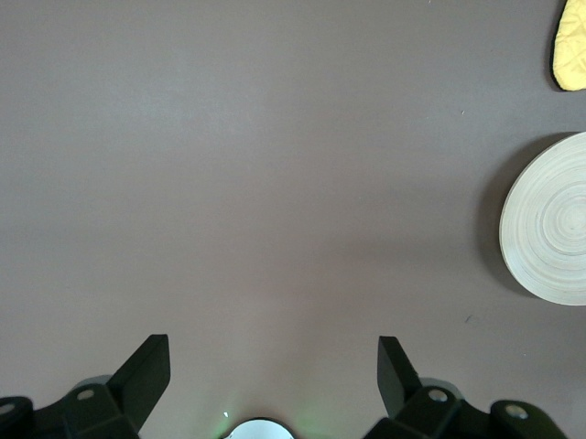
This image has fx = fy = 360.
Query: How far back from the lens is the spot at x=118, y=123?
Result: The spot at x=118, y=123 sits about 60.6 cm away.
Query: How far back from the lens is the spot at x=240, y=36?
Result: The spot at x=240, y=36 sits about 57.0 cm away.
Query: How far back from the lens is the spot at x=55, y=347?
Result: The spot at x=55, y=347 sits about 70.6 cm away.
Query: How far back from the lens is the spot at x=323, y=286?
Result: The spot at x=323, y=286 sits about 66.1 cm away.
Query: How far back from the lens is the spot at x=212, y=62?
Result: The spot at x=212, y=62 sits about 58.0 cm away.
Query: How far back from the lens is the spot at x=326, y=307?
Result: The spot at x=326, y=307 sits about 67.1 cm away.
